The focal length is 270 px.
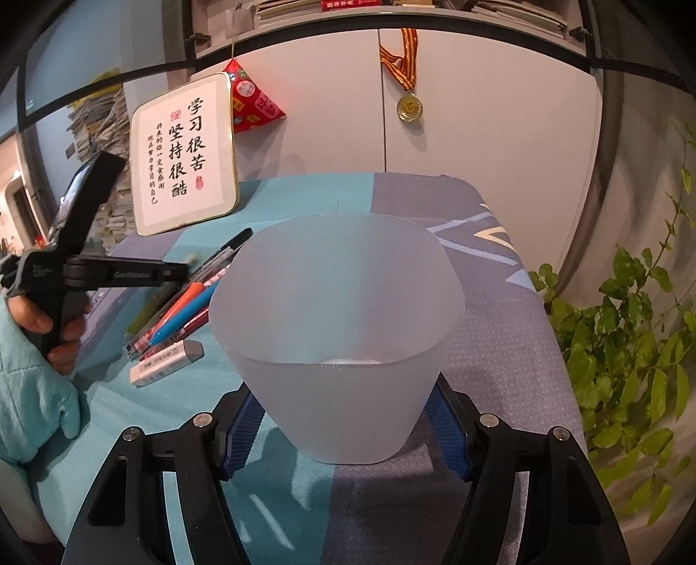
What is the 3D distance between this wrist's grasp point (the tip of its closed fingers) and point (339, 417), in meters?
0.05

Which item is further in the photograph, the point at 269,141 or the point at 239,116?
the point at 269,141

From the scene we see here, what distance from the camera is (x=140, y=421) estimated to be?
4.97 inches

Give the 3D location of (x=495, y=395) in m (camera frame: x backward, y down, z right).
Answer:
(-0.133, 0.058, 0.087)

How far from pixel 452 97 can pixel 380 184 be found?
305 mm

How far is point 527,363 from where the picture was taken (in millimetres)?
144

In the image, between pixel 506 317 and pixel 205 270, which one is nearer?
pixel 506 317

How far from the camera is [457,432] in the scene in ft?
0.23

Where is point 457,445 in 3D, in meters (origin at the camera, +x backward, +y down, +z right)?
(-0.070, 0.047, 0.035)

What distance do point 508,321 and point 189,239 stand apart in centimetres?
36.3

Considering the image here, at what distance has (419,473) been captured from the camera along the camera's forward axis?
0.11 m

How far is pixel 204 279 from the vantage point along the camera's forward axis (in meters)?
0.23

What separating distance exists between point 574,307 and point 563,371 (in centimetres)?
76.4

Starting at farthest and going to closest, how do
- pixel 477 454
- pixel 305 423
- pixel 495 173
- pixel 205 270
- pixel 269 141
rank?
pixel 269 141 → pixel 495 173 → pixel 205 270 → pixel 305 423 → pixel 477 454

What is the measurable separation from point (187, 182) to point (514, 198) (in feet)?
2.22

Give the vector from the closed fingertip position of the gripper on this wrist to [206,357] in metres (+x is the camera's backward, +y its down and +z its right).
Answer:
(-0.039, 0.007, -0.101)

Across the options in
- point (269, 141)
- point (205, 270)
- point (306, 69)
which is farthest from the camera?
point (269, 141)

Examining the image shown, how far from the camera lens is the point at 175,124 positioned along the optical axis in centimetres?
28.5

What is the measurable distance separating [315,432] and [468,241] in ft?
0.77

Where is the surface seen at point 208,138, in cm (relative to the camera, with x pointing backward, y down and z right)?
(-30.1, -22.8, -19.9)

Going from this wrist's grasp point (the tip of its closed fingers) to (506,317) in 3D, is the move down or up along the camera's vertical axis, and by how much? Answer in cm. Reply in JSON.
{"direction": "up", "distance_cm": 2.0}

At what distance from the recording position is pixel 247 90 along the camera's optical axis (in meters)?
0.42

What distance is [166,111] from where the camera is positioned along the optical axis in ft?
0.90

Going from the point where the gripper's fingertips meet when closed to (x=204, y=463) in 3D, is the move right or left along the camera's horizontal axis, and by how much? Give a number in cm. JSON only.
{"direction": "left", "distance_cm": 3.9}

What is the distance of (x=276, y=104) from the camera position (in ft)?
1.63

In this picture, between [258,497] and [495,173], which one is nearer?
[258,497]

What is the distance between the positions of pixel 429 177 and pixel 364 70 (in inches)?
11.66
